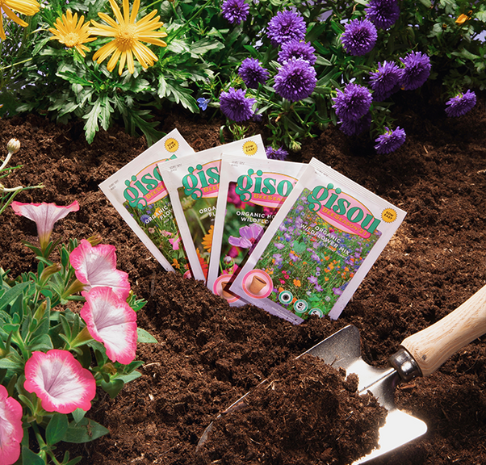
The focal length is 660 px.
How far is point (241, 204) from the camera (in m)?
0.55
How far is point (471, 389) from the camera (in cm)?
48.7
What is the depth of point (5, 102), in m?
0.58
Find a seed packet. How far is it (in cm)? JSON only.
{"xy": [316, 247], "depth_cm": 53.9}
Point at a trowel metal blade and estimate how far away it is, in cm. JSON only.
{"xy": [373, 383], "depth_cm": 48.5}
